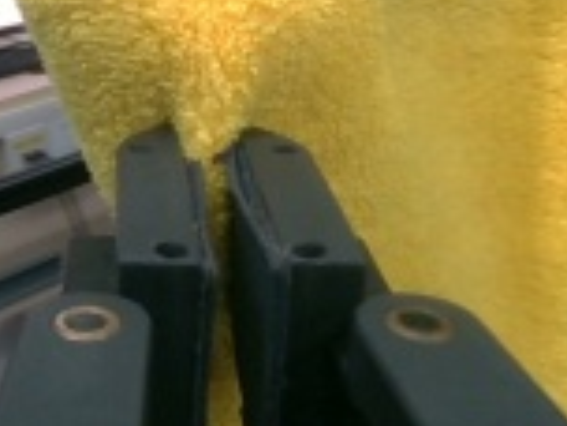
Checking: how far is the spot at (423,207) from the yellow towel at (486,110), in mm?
27

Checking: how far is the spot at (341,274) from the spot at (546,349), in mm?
110

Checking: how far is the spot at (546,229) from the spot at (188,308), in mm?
110

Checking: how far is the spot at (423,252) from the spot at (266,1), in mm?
61

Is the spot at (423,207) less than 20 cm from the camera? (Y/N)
Y

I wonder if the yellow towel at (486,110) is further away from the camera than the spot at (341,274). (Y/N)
Y

